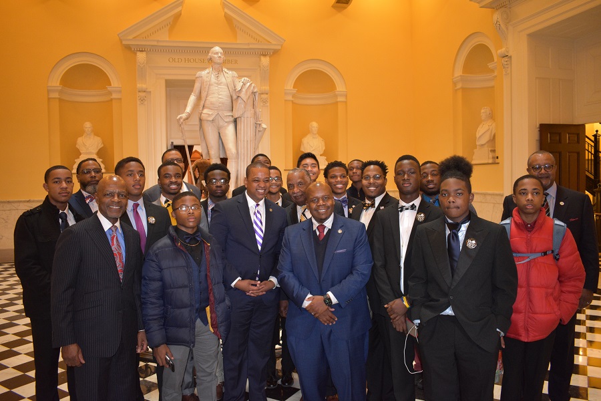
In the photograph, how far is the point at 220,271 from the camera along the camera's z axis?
309cm

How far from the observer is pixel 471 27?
32.8 ft

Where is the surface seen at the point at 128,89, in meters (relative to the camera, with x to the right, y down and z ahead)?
(-4.43, -2.87, 11.45)

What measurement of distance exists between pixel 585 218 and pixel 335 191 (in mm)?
2003

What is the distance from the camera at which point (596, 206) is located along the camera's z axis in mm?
10711

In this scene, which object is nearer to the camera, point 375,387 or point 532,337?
point 532,337

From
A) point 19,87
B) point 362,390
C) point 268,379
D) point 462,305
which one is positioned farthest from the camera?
point 19,87

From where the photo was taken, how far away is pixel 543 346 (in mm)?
2812

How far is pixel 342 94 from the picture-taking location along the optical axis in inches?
494

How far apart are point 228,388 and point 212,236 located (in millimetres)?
1107

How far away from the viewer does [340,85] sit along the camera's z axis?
12578 mm

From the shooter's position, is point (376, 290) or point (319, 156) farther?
point (319, 156)

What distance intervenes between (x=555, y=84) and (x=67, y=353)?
29.2ft

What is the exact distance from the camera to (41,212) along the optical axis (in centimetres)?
317

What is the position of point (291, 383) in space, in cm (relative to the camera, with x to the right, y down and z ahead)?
(-8, 158, 384)

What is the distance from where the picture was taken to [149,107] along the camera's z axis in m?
11.5

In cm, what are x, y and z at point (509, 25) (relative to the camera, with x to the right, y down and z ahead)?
(395, -329, 838)

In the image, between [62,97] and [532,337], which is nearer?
[532,337]

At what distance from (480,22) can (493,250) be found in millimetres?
8710

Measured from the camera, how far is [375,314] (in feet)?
10.8

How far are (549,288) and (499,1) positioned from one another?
24.3 ft

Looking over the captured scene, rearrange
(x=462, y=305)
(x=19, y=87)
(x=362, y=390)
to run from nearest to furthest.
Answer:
(x=462, y=305) → (x=362, y=390) → (x=19, y=87)

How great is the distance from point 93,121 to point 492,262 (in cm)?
1177
